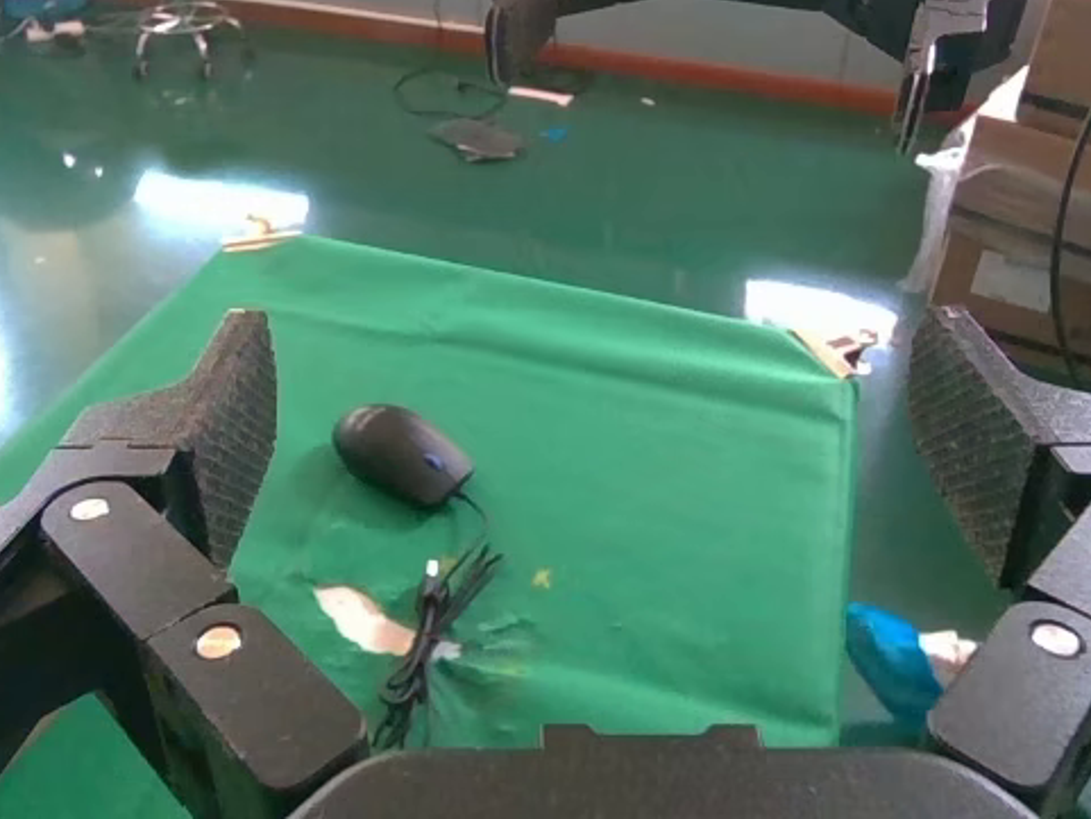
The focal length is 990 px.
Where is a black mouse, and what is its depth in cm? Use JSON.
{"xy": [400, 454], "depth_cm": 65.7}
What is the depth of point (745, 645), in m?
0.585
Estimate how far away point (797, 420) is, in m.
0.749
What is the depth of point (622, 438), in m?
0.724
